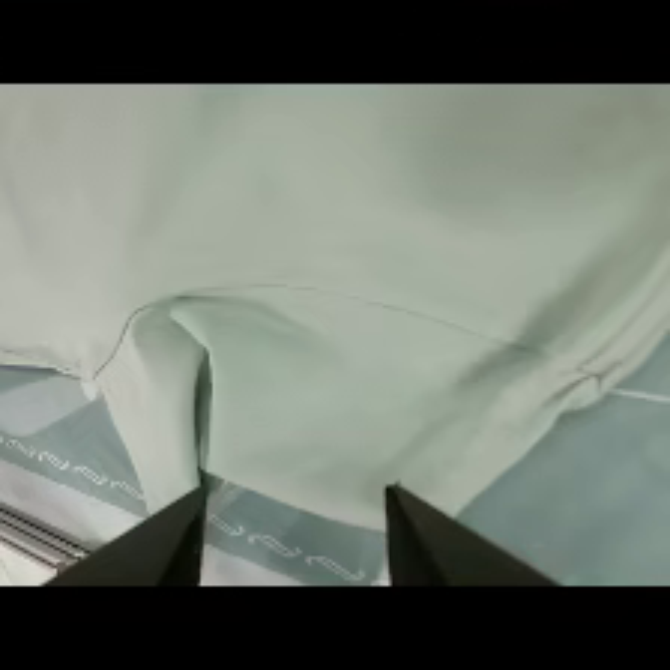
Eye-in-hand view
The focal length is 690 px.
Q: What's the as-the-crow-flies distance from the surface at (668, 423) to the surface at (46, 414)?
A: 34 cm.
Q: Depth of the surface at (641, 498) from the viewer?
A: 21 cm.
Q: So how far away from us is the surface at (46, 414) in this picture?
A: 42 cm.
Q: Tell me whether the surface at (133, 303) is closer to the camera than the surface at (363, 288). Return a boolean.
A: False
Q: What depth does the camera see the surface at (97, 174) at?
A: 27 cm.
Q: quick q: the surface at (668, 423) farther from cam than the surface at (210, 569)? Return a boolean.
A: False
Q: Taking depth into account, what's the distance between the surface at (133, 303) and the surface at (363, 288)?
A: 12 cm.
